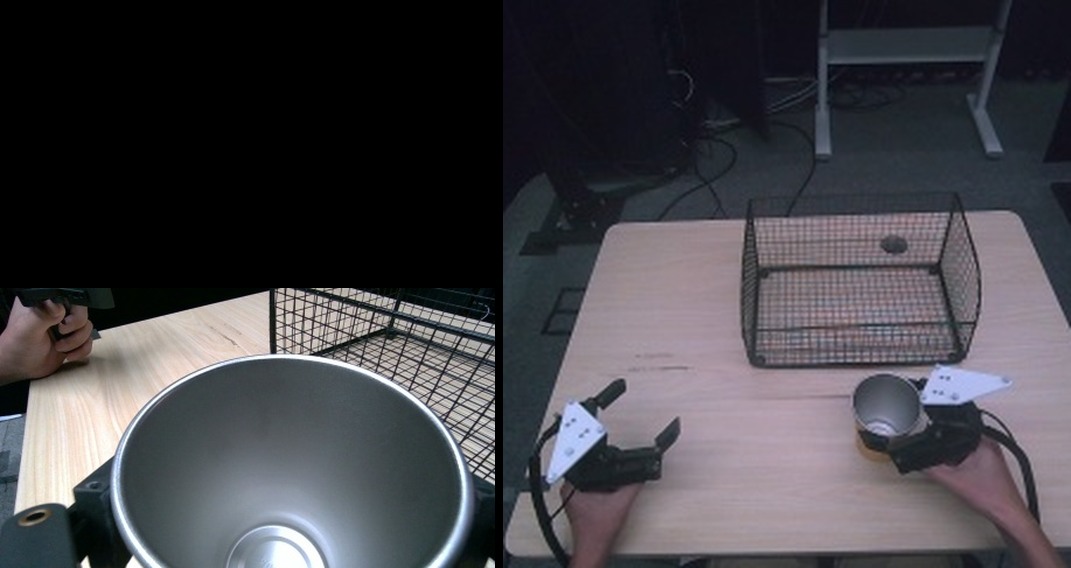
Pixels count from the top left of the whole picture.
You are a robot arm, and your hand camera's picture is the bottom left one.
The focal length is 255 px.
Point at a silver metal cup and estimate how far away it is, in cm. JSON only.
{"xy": [292, 481], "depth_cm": 11.1}
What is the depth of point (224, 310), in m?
0.479
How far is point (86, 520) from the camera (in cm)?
5.9
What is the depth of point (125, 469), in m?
0.064
